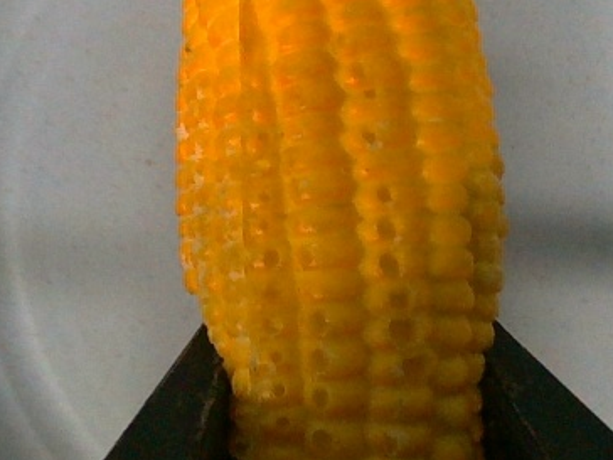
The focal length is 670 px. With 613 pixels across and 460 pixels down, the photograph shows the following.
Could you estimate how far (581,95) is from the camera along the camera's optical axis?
126 mm

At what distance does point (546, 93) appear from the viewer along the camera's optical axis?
0.126m

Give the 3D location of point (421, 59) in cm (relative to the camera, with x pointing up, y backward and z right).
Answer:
(2.1, -8.0, 1.4)

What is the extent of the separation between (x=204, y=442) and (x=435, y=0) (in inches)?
2.32

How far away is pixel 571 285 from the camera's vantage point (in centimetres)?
12.5

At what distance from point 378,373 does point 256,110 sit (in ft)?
0.110

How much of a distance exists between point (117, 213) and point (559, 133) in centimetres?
8.4

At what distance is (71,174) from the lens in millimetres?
123

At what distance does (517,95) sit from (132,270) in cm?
7.9

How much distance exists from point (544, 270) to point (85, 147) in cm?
8.8

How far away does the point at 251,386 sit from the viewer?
7.8 centimetres

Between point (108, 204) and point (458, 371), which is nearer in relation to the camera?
point (458, 371)

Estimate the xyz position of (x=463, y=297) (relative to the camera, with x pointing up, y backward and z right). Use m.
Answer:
(-0.008, -0.079, 0.018)

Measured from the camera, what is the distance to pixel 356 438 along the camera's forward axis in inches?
3.00

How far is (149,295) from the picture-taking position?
0.123 m

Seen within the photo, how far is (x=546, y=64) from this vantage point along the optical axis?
12.6 cm

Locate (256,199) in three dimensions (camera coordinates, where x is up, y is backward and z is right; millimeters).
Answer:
(4, -79, -6)

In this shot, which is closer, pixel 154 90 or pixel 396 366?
pixel 396 366

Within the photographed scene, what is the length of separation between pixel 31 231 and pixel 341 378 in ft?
0.241

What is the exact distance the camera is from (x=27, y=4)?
122mm

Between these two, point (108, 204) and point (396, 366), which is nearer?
point (396, 366)
